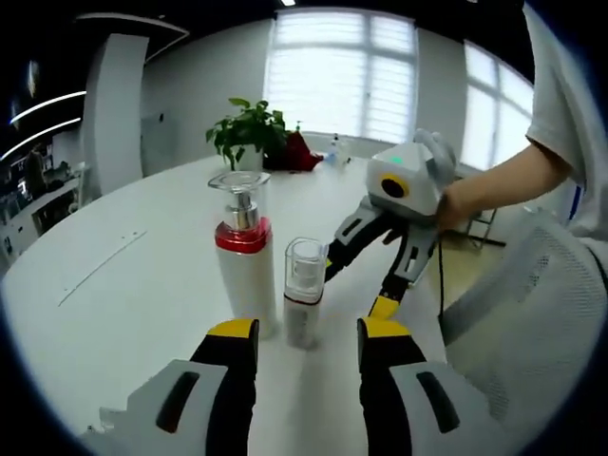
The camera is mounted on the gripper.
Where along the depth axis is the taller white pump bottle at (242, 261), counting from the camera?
138 millimetres.
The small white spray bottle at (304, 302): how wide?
29 millimetres.
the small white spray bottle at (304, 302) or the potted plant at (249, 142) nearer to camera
The small white spray bottle.
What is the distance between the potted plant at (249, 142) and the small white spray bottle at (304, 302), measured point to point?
757 millimetres.
